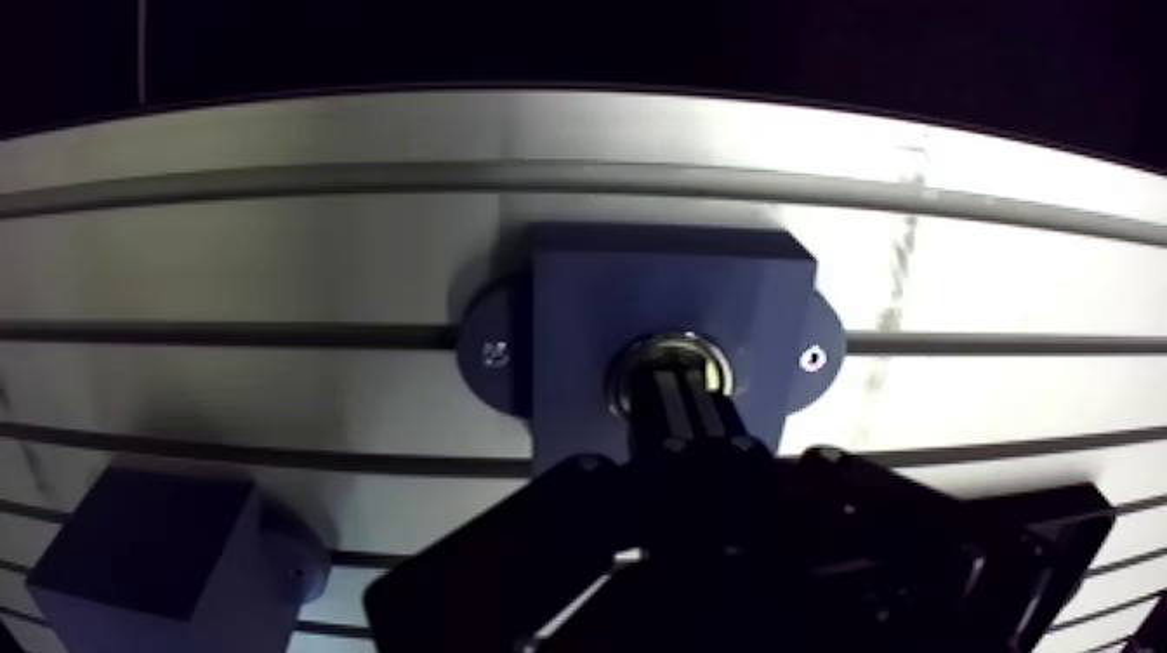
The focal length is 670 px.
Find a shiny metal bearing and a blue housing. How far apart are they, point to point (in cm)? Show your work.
Shiny metal bearing: at (674, 353), depth ≈ 17.2 cm
Blue housing: at (669, 287), depth ≈ 16.7 cm
Offset in the image plane ≈ 1.7 cm
Depth offset = 17.2 - 16.7 = 0.5 cm
Straight-line distance = sqrt(offset in the image plane^2 + depth offset^2) = sqrt(1.7^2 + 0.5^2) = 1.8 cm
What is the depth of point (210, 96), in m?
0.168
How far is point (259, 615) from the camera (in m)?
0.217
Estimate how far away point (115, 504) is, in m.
0.209
